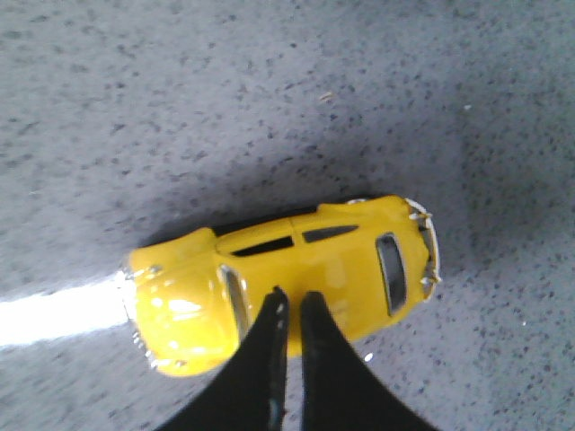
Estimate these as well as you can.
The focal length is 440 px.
Operator: Work out how far point column 278, row 401 is from the camera's viewpoint. Round it. Write numbers in words.
Robot: Seven centimetres.
Operator: Measure point column 126, row 320 to the yellow beetle at column 346, row 260, straight line. Round it. Write numbers in words.
Robot: Nine centimetres.
Operator: Along the viewing direction, how far away is the yellow beetle at column 346, row 260? Round it. Write numbers in words.
Robot: Thirteen centimetres.
Operator: How far back is point column 243, row 30 relative to point column 218, row 303, as seen by the camera? Round it. Write numbers in words.
Robot: Three centimetres.
Operator: In this picture, how far from the camera is point column 288, row 135? Round it. Write numbers in words.
Robot: Sixteen centimetres.
Operator: Range to point column 126, row 320? Round it. Write numbers in words.
Robot: Seventeen centimetres.
Operator: Say the depth of point column 99, row 191. Round it. Write numbers in words.
Robot: Sixteen centimetres.
